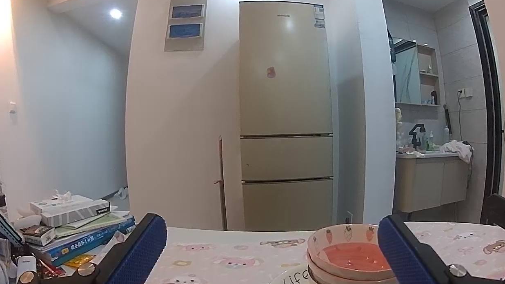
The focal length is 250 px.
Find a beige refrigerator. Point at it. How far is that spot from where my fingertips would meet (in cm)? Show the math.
Where the fingertips would meet: at (269, 208), depth ≈ 13.1 cm
Beige refrigerator: at (286, 116), depth ≈ 136.5 cm
Forward = object depth - fingertip depth = 136.5 - 13.1 = 123.4 cm
Right of the fingertips ≈ 8.9 cm
Down from the fingertips ≈ -18.0 cm
Total distance = √(forward² + right² + down²) = √(123.4² + 8.9² + (-18.0)²) = 125.0 cm
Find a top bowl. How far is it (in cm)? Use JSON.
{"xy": [345, 250], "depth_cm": 28.4}
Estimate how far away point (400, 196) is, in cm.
161.4
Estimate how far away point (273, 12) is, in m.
1.347
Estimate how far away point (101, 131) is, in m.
3.015
